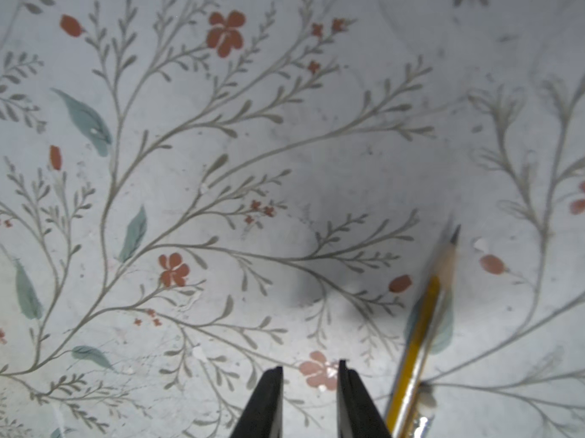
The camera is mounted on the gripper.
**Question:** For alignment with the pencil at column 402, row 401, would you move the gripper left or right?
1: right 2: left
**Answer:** 1

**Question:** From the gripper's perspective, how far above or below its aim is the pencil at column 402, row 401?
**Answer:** 1.8 cm down

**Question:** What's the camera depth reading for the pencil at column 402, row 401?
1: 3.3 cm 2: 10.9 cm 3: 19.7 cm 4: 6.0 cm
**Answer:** 2

